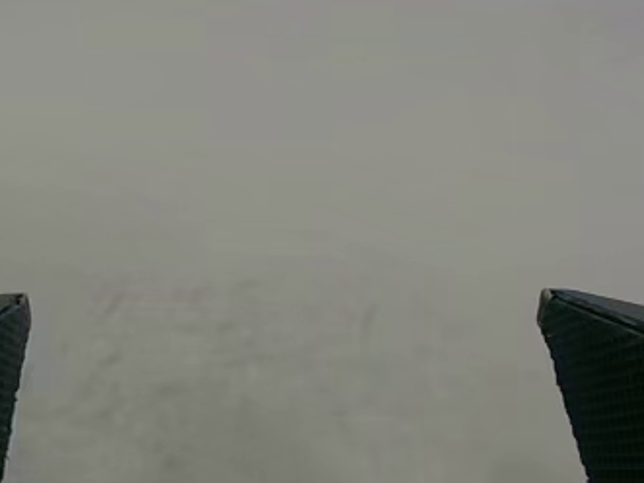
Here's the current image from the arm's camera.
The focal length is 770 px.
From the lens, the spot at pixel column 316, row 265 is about 226 mm away.
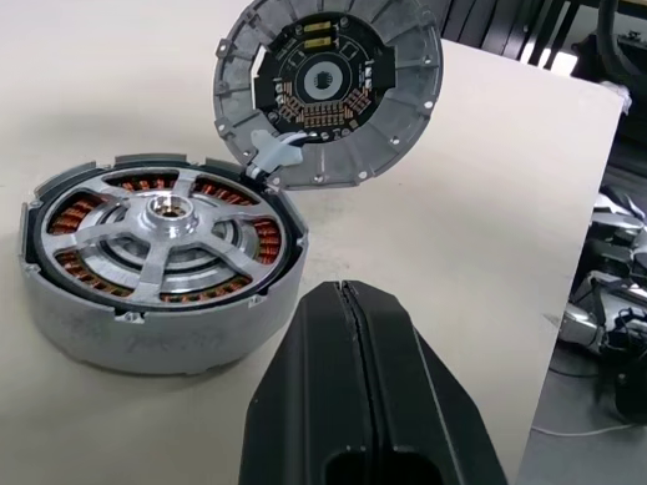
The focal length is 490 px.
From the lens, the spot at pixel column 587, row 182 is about 323 mm away.
